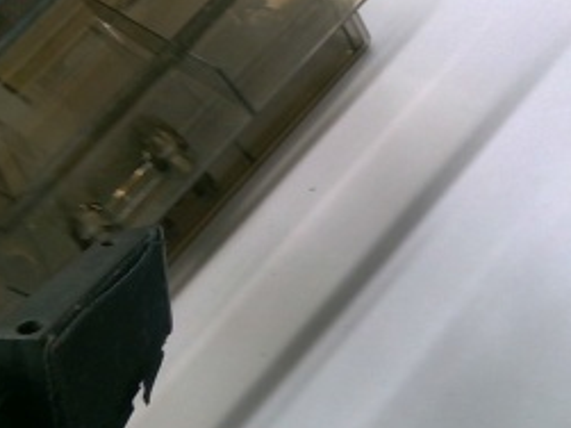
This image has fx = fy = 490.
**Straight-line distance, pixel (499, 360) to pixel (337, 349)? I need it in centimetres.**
5.1 centimetres.

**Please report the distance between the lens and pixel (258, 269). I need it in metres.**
0.199 metres.

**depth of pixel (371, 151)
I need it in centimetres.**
20.1 centimetres.

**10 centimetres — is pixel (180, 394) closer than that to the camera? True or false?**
False.

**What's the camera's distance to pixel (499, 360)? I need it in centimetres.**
13.4 centimetres.

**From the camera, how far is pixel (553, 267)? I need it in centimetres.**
13.9 centimetres.

